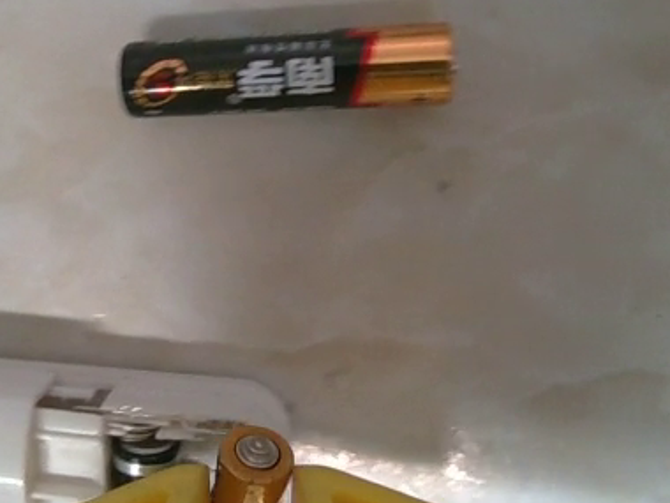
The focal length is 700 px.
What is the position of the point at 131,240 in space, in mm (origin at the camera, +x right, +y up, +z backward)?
(-31, 2, -103)

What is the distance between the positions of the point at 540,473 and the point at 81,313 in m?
0.075

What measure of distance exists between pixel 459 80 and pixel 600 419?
5.4 cm

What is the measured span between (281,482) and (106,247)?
0.142 ft

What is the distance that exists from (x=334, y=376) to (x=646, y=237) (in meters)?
0.048

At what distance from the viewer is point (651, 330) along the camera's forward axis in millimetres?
105

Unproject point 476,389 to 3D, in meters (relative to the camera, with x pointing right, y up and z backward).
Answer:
(0.021, -0.021, -0.107)

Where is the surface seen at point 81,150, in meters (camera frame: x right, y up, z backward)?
(-0.038, 0.015, -0.099)

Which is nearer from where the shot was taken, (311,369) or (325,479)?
(325,479)

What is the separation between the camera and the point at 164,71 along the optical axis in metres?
0.087

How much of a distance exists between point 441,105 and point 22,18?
0.061 meters

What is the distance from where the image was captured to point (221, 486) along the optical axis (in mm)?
90

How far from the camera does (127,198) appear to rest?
0.101 meters

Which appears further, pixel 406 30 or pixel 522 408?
pixel 522 408

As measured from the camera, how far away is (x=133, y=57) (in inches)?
3.45

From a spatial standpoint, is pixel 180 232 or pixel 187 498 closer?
pixel 187 498

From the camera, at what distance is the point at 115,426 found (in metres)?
0.095

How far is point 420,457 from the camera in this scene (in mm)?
110

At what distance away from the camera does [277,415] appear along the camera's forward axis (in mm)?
105

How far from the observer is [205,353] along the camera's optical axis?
0.351 ft
